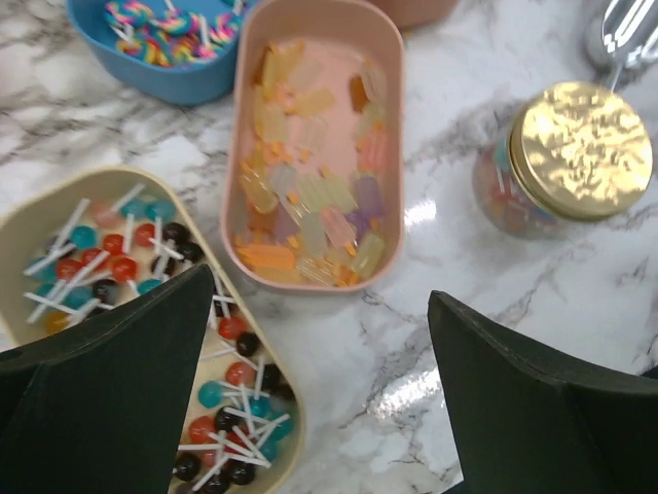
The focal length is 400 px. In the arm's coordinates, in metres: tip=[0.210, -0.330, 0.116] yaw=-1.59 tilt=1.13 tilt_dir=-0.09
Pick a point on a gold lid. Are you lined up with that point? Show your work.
Gold lid: at (581, 160)
Going straight down, the gripper lands at: (298, 323)
Offset right in the image ~ 0.156 m
Offset up in the image ~ 0.087 m
Image right, in the arm's axes = (cos(yaw), sin(yaw)) = (cos(-1.59), sin(-1.59)) = (-0.019, -1.000)
Image up, in the arm's axes = (-sin(yaw), cos(yaw)) = (1.000, -0.019)
Move = offset right * image right + offset up * image up = 0.156 * (-0.019, -1.000) + 0.087 * (1.000, -0.019) = (0.084, -0.158) m
Goal = tip + move = (0.210, -0.330) + (0.084, -0.158) = (0.294, -0.488) m
Length of the move = sqrt(0.084**2 + (-0.158)**2) = 0.179 m
Lined up (within 0.02 m)? 0.179 >= 0.02, so no
